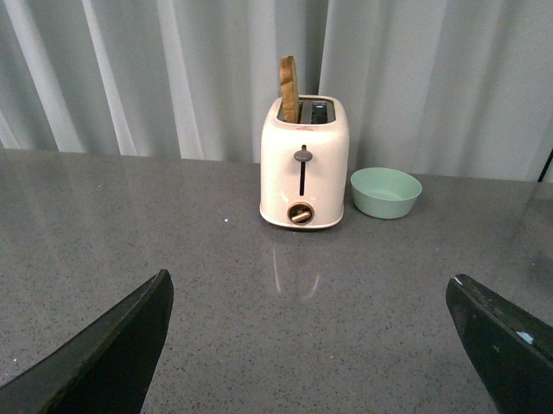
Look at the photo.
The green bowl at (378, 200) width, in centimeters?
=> 11.0cm
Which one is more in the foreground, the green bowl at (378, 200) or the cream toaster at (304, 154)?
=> the cream toaster
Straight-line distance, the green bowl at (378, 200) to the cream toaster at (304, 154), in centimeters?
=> 17.3cm
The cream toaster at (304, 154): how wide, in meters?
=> 0.123m
